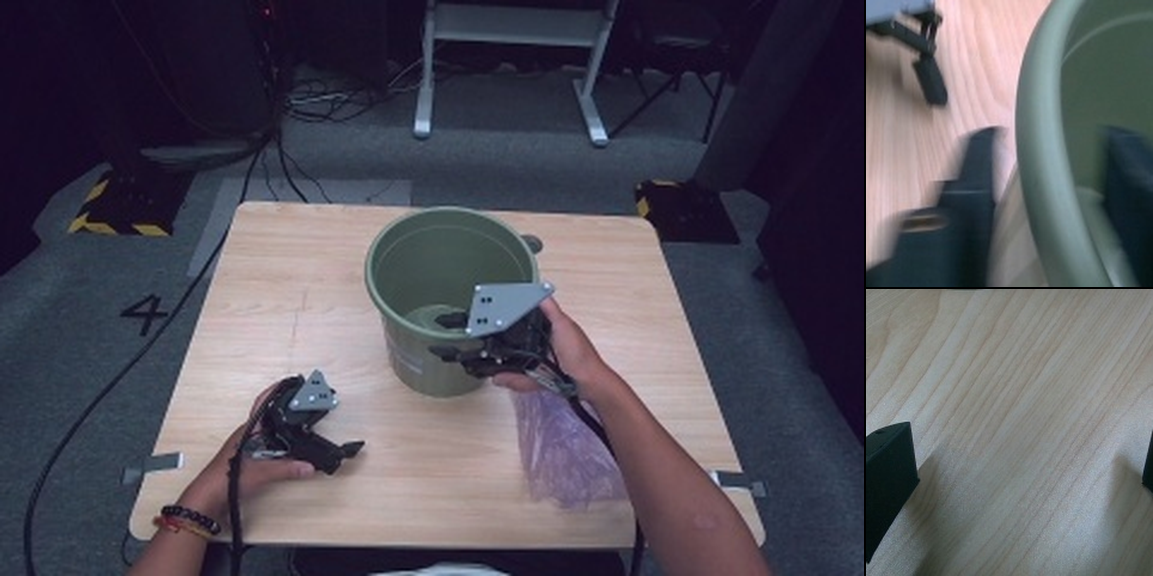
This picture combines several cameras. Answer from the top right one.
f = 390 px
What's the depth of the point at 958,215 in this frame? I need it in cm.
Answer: Approx. 7.3 cm
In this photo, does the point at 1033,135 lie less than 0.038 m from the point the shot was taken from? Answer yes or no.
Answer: No
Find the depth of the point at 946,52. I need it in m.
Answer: Approx. 0.360 m
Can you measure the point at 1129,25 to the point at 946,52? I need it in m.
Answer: Approx. 0.216 m
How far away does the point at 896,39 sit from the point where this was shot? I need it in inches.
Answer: Approx. 11.1 in
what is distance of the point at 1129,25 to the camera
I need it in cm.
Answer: Approx. 18.0 cm
